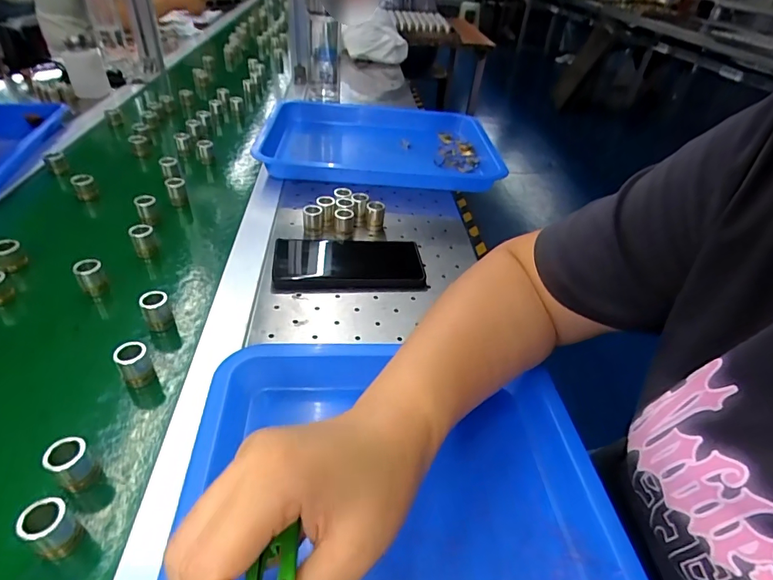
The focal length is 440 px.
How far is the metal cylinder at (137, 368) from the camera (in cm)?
35.5
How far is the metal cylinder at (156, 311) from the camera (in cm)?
40.4
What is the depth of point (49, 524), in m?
0.250
